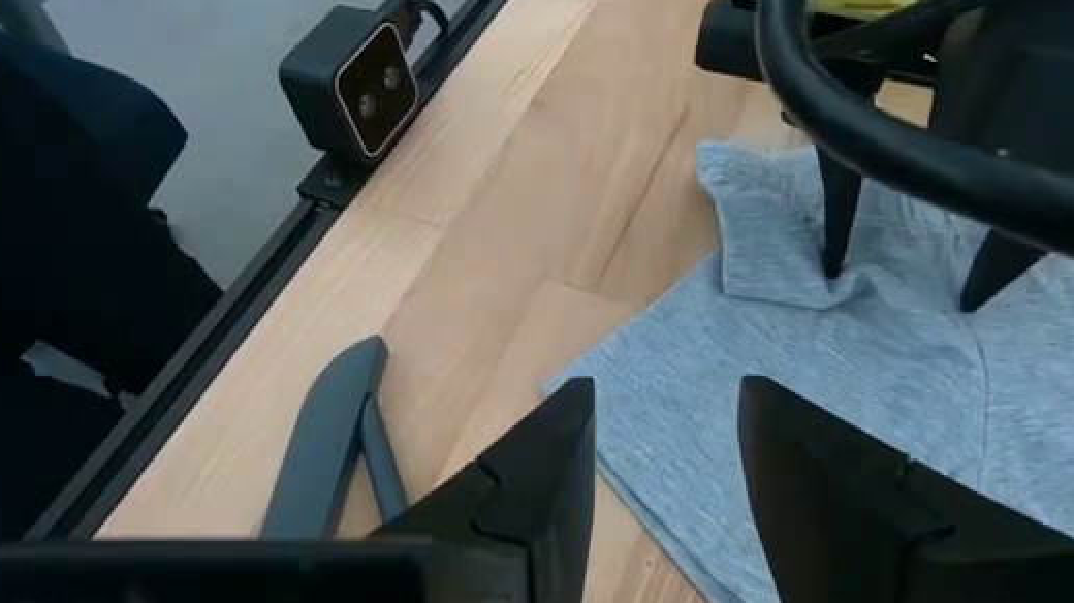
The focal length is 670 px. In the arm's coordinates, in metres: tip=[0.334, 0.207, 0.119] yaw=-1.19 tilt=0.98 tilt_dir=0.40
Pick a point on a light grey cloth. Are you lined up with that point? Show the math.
Light grey cloth: pixel (1066, 397)
Where the gripper would land, going straight down: (640, 573)
Error right in the image ≈ 0.157 m
Error up in the image ≈ 0.061 m
Image right, in the arm's axes = (cos(yaw), sin(yaw)) = (cos(-1.19), sin(-1.19)) = (0.372, -0.928)
Image up, in the arm's axes = (-sin(yaw), cos(yaw)) = (0.928, 0.372)
Move = error right × image right + error up × image up = 0.157 × (0.372, -0.928) + 0.061 × (0.928, 0.372) = (0.115, -0.123) m
Target = tip + move = (0.334, 0.207) + (0.115, -0.123) = (0.449, 0.084) m
Length of the move = √(0.115² + (-0.123)²) = 0.168 m
Lined up (within 0.02 m)? 0.168 ≥ 0.02, so no
